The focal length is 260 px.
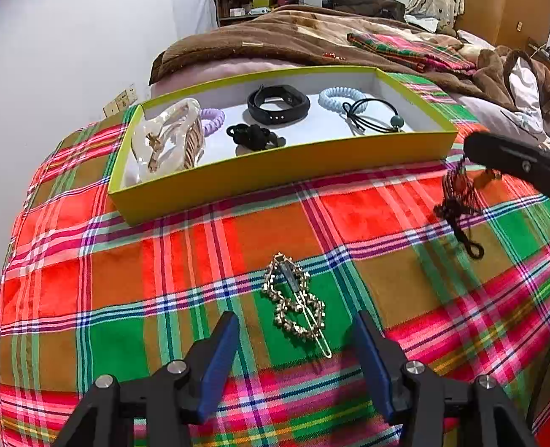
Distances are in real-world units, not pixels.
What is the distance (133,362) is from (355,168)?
0.629ft

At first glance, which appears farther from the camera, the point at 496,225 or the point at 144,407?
the point at 496,225

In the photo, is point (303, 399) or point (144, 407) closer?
point (144, 407)

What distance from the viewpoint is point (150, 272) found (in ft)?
0.47

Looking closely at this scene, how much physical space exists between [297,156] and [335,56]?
494 millimetres

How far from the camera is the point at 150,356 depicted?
0.11 metres

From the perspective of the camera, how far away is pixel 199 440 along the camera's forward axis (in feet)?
0.28

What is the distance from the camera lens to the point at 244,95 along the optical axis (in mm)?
260

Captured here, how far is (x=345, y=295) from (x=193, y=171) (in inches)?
4.39

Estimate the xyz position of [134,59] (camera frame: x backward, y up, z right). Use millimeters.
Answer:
(-984, 852, -723)

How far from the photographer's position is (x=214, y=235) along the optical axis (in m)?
0.16

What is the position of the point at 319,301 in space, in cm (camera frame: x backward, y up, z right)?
(-12.7, -4.0, 2.3)

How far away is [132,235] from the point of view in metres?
0.16

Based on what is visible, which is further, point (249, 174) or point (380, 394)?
point (249, 174)

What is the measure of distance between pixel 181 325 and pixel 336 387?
0.08 meters

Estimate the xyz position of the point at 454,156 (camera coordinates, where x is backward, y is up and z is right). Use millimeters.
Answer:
(-202, 70, 171)

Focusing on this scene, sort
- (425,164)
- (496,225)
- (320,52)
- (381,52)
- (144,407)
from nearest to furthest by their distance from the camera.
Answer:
(144,407), (496,225), (425,164), (320,52), (381,52)

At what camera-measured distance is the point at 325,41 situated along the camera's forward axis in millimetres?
551

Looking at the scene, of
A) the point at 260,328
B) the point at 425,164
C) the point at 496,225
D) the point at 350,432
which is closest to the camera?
the point at 350,432

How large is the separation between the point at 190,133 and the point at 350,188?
121mm

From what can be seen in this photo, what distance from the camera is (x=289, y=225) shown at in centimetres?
15.9

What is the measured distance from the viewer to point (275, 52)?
1.343ft

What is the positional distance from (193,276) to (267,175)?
78 mm
